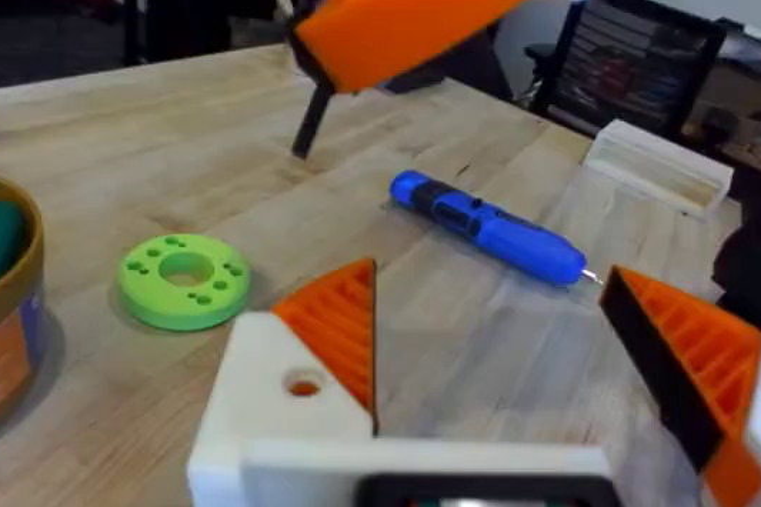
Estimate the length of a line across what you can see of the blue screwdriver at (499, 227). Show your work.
Physical size ~ 4.3 cm
Edges: (487, 252), (507, 213)
Size in pixels = sqrt((507 - 487)**2 + (252 - 213)**2) = 44 px
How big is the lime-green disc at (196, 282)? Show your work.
Physical size ~ 8.6 cm
Edges: (119, 282), (249, 282)
Size in pixels = 249 - 119 = 130 px
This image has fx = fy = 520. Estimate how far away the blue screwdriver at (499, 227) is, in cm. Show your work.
Distance from the camera = focal length * physical size / size in pixels = 520 * 4.3 / 44 = 50.8 cm
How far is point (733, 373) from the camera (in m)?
0.12
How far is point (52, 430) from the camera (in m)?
0.28
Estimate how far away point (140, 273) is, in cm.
36.6
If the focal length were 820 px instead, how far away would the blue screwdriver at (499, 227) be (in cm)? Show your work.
Distance from the camera = focal length * physical size / size in pixels = 820 * 4.3 / 44 = 80.1 cm
